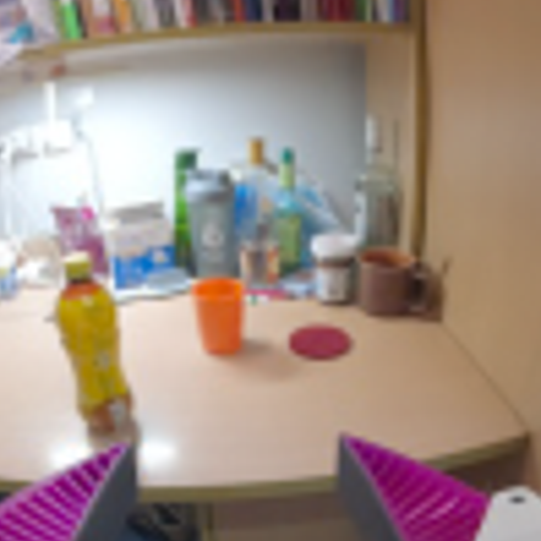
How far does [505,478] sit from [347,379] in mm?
263

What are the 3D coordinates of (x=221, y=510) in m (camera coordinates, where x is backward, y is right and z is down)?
(-0.689, -0.073, 0.383)

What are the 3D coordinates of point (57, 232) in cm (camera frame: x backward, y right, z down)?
(-93.5, -44.8, -8.0)

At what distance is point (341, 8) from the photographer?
27.67 inches

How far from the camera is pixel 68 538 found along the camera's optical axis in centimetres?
8.7

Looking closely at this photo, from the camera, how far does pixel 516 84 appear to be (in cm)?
47.9

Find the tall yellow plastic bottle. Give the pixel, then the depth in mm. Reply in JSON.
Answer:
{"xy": [95, 347], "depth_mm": 469}

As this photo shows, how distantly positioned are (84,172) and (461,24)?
0.857 metres

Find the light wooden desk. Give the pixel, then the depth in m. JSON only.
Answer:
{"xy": [270, 418], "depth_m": 0.551}

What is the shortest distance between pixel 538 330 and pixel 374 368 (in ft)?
0.772

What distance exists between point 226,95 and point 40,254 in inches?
21.73

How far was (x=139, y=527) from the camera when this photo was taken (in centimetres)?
117.4

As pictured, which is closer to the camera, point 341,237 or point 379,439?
point 379,439

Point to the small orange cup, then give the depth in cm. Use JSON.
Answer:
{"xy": [221, 314], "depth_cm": 66.4}

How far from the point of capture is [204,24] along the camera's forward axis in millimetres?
685

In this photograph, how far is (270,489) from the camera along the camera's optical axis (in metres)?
0.458

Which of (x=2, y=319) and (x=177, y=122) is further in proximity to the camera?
(x=177, y=122)

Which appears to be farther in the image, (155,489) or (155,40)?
(155,40)

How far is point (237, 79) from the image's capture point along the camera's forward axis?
3.351 ft

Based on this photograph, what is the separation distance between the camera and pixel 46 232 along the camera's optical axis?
1.049 metres
